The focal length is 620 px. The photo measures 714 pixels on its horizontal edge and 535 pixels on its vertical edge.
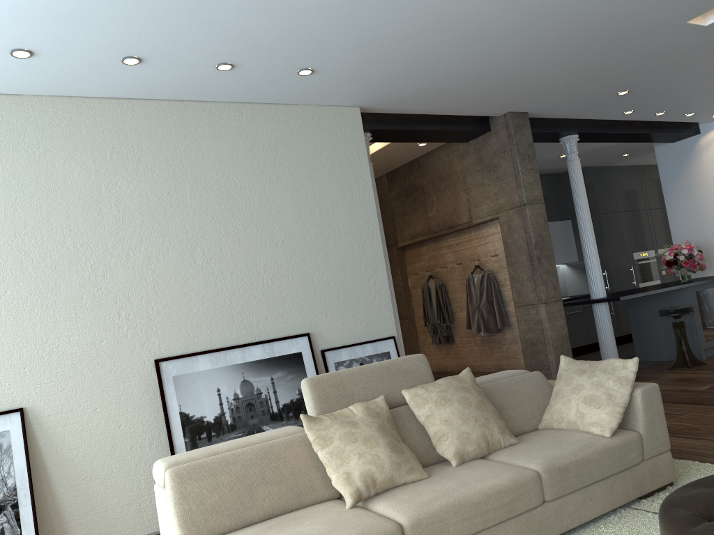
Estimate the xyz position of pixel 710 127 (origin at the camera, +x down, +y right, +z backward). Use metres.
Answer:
(-1.89, 4.79, -8.38)

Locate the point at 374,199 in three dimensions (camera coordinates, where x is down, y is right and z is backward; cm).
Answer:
(-59, 15, -533)

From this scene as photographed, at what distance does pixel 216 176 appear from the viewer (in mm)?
4649

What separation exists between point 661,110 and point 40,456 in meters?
7.18

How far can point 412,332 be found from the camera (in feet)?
26.9

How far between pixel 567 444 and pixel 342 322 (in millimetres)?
2217

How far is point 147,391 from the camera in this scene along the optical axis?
4191 mm

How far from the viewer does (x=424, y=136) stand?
20.7 feet

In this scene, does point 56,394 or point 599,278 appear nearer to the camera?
point 56,394

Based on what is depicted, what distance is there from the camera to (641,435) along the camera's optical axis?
333cm

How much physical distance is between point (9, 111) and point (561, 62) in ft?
13.6

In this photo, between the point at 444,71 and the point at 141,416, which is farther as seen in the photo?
the point at 444,71

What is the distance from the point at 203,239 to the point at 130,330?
0.83m

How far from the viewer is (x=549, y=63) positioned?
16.6 ft

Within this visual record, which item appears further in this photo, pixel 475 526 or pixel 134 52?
pixel 134 52

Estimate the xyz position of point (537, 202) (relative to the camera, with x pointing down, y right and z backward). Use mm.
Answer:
(-665, 1838, -6306)

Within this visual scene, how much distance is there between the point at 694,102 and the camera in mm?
7121

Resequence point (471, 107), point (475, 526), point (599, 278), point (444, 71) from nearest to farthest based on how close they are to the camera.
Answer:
point (475, 526), point (444, 71), point (471, 107), point (599, 278)

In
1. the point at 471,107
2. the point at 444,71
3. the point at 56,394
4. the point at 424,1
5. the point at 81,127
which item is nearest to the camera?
the point at 424,1

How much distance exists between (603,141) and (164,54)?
6.06m

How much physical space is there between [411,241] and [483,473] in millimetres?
5185

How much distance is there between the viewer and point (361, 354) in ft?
16.4

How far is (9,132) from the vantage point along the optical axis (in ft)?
13.1
